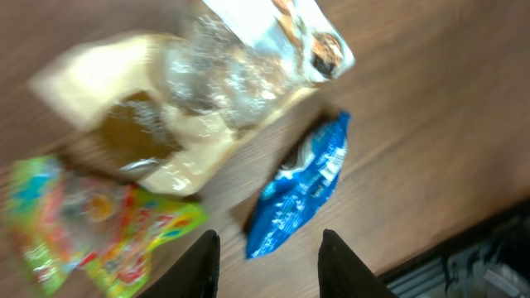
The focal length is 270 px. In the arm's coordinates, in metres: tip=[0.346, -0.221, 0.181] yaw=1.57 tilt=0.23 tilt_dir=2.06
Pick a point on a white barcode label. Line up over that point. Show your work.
White barcode label: at (334, 165)
Where the gripper would land: (229, 128)
Offset right in the picture ≈ 0.100 m
Offset up in the picture ≈ -0.039 m
Picture right, in the arm's axes = (cos(yaw), sin(yaw)) = (cos(1.57), sin(1.57)) = (0.001, 1.000)
Picture up, in the arm's axes = (-sin(yaw), cos(yaw)) = (-1.000, 0.001)
Move = offset right × picture right + offset up × picture up = 0.100 × (0.001, 1.000) + (-0.039) × (-1.000, 0.001) = (0.039, 0.100) m
New position = tip + move = (0.346, -0.221) + (0.039, 0.100) = (0.385, -0.121) m
Length of the move = √(0.039² + 0.100²) = 0.107 m
Lined up before moving (within 0.02 m)? 0.107 ≥ 0.02, so no
